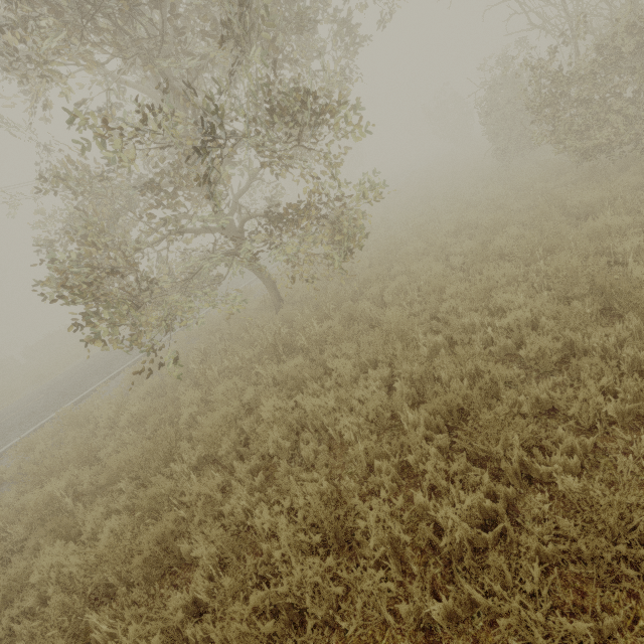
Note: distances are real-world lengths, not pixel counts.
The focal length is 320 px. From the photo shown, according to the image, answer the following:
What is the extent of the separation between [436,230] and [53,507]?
12.0 meters

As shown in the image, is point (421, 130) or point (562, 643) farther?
point (421, 130)

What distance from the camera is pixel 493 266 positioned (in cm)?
691

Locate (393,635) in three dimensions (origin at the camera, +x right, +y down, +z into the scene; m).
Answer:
(0.59, 2.58, 2.65)

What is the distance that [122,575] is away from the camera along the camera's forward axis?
3.71m

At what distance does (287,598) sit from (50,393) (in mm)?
14925

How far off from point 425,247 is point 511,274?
3790mm

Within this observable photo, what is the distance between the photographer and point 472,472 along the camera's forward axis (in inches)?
133

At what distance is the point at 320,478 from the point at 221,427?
2265 mm

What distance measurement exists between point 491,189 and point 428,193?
549cm

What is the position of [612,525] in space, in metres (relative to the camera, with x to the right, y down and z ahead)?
(2.15, 1.51, 2.39)

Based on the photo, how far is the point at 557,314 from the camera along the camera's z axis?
4539mm

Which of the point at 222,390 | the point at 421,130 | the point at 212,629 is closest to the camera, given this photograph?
the point at 212,629

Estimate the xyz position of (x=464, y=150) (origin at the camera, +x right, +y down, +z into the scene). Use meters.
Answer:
(12.51, -15.08, 28.30)

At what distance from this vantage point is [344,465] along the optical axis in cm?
438

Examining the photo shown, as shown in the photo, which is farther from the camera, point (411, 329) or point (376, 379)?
point (411, 329)

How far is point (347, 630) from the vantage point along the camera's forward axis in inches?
110

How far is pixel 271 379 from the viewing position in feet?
22.0

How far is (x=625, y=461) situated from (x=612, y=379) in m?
0.84

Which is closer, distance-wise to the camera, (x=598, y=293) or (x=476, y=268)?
(x=598, y=293)

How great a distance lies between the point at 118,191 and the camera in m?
9.67

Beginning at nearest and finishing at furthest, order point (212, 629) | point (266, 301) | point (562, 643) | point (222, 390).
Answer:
point (562, 643) < point (212, 629) < point (222, 390) < point (266, 301)

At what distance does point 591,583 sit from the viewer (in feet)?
8.02
